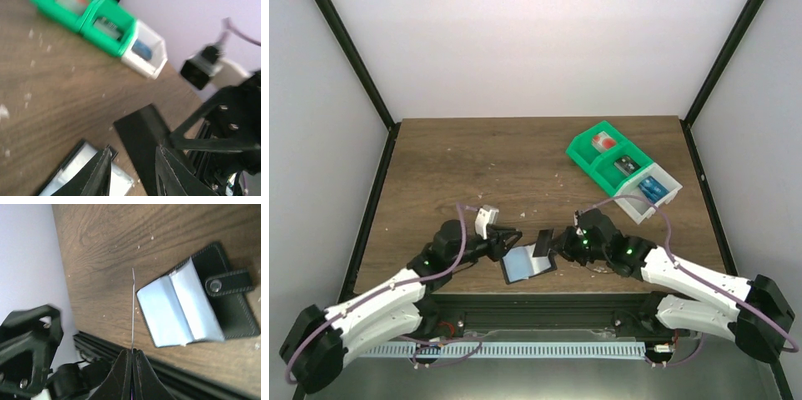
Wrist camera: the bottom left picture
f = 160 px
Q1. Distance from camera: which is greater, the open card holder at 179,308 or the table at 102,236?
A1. the table

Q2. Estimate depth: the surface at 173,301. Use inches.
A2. 8.6 inches

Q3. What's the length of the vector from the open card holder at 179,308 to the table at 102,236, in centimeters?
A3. 24.1 centimeters

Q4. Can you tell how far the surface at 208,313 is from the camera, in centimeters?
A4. 18.3 centimeters

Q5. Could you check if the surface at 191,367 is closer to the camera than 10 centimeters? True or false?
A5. false

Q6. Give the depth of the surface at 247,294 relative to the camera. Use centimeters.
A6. 15.5 centimeters

